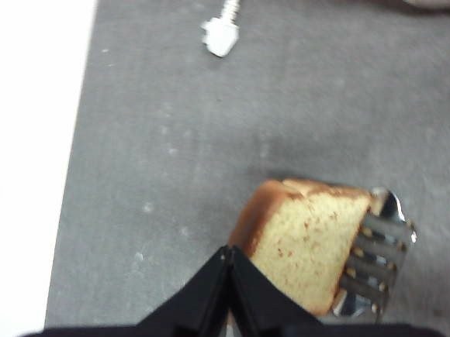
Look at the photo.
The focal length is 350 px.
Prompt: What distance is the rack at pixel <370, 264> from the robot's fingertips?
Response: Around 20.8 centimeters, I'd say.

